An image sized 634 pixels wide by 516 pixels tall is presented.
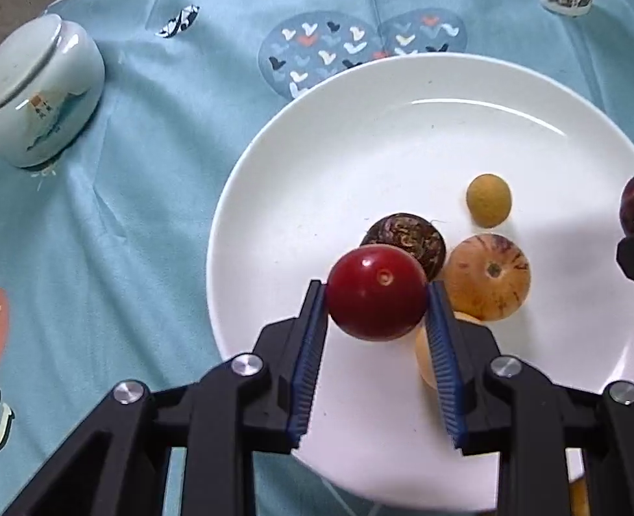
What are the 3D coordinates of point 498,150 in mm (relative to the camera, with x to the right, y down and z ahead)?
(110, -64, 219)

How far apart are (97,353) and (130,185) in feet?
0.383

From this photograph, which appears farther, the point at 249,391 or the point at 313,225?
the point at 313,225

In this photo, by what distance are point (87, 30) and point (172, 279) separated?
1.101ft

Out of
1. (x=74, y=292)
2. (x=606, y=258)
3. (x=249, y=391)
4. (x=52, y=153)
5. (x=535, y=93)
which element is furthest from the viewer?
(x=52, y=153)

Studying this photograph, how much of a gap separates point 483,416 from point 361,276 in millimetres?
53

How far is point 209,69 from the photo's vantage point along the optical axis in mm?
286

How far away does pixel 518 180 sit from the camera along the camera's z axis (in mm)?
212

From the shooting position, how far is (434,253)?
186 mm

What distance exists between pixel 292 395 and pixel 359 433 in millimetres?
115

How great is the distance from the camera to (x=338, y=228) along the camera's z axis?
0.725ft

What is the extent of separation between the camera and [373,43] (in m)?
0.275

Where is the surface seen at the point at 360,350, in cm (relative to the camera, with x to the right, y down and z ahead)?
(2.1, 4.7, 19.6)

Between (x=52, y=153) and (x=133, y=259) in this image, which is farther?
(x=52, y=153)

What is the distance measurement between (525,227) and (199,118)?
23.1 centimetres

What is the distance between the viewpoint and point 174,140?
26.6 centimetres

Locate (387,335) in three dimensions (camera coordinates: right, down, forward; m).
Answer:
(0.020, 0.023, 0.116)

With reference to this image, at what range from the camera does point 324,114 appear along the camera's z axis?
0.743 ft

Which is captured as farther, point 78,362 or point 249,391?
point 78,362

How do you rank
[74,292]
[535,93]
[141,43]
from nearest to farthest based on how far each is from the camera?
[535,93] < [74,292] < [141,43]

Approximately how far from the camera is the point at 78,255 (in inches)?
9.64

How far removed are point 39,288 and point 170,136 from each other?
0.151 metres

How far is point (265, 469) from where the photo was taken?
18.5cm
